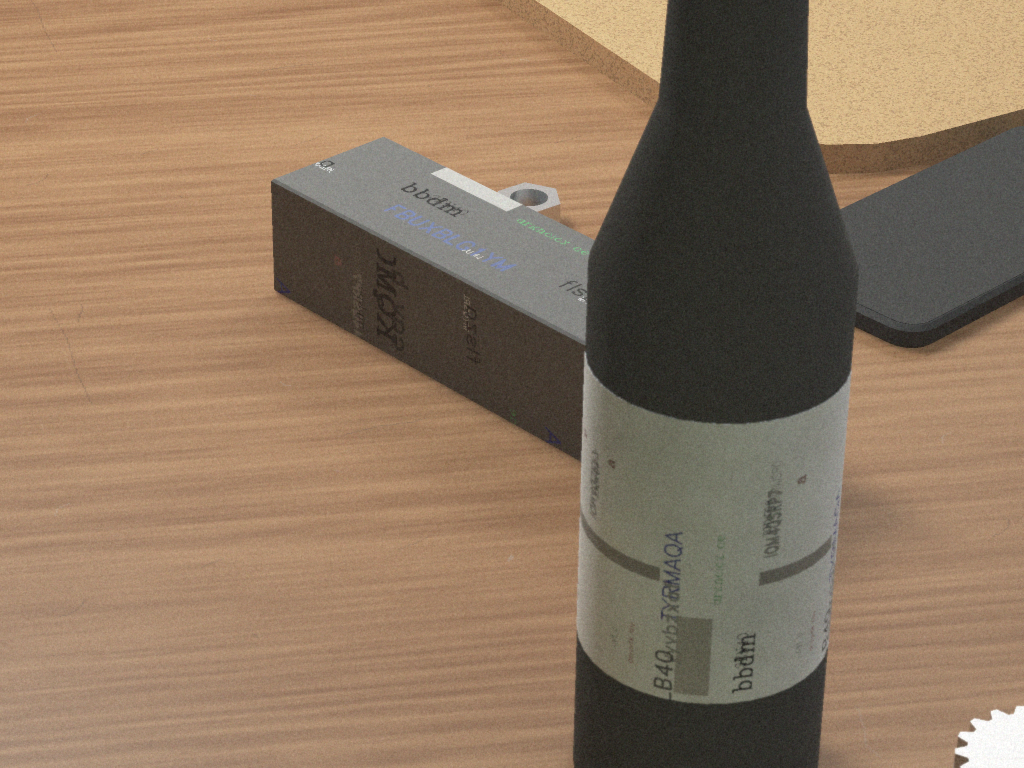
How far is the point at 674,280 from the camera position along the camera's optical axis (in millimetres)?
628

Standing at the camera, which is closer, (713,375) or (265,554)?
(713,375)

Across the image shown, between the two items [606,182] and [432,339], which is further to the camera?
[606,182]

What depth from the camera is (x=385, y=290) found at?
88.2 cm

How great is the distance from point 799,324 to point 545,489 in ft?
0.687

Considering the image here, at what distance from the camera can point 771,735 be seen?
0.686 m

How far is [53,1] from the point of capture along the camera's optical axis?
3.680 ft

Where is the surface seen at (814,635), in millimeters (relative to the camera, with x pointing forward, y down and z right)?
(682, 58, 70)

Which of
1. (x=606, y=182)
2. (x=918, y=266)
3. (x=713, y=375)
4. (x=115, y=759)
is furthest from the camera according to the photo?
(x=606, y=182)

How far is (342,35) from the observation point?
109.8cm

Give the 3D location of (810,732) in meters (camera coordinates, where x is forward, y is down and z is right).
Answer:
(0.698, 0.083, 0.071)

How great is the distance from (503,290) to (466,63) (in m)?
0.249

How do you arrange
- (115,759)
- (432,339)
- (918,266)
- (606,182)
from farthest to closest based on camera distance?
(606,182) → (918,266) → (432,339) → (115,759)

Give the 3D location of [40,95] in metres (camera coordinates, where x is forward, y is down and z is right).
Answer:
(1.049, -0.103, -0.168)

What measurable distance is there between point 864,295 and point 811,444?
26.9 centimetres

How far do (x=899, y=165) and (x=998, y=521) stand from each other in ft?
0.722

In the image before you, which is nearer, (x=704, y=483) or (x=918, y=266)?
(x=704, y=483)

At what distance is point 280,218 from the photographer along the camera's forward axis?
0.909 metres

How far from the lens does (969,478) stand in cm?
83.7

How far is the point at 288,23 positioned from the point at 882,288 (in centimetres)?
29.5

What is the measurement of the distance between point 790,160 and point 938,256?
0.320 metres

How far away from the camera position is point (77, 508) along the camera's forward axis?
81.7cm

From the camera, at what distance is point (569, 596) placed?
2.570 ft
